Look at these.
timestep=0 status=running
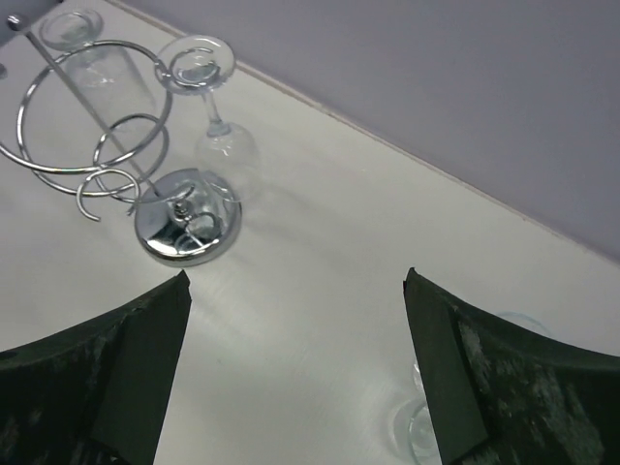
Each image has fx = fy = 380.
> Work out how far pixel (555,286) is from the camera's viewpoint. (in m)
0.474
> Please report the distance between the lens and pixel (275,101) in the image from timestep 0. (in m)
0.616
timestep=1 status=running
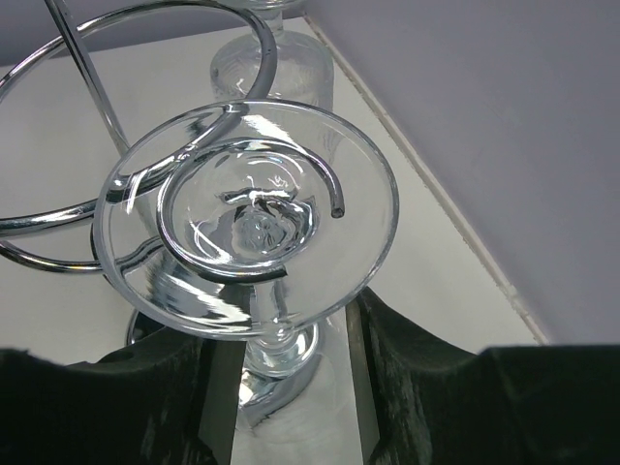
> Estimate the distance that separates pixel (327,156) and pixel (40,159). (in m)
0.477
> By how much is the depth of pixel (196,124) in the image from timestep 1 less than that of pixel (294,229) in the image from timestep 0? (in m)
0.423
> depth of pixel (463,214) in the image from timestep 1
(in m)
0.394
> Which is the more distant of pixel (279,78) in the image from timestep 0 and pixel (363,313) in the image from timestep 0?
pixel (279,78) in the image from timestep 0
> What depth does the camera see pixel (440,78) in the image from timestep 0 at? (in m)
0.434
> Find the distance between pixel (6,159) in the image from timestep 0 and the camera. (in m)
0.592
